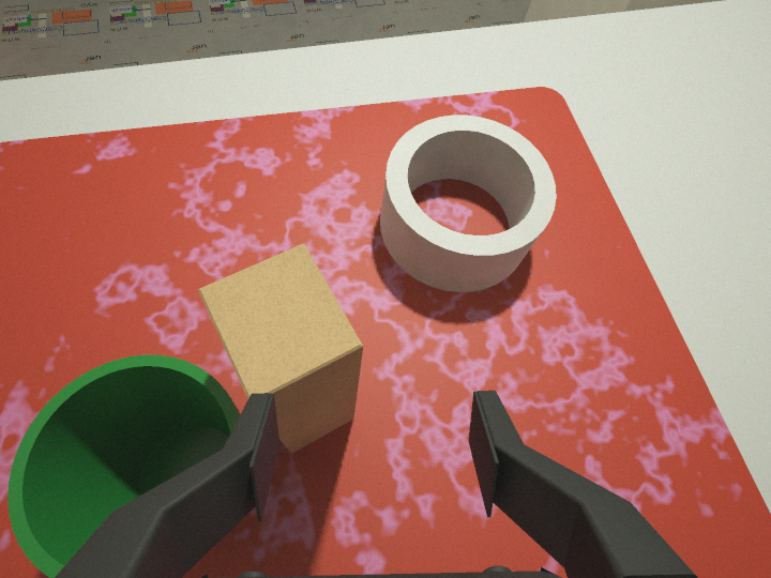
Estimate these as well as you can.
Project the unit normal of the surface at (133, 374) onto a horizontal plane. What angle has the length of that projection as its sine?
87°.
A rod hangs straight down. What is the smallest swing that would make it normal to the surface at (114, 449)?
81°.
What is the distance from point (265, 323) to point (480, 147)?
214 mm.
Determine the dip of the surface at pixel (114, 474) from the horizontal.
81°.
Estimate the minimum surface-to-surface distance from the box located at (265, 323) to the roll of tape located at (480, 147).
76 mm.
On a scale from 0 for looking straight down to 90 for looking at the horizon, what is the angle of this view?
25°.
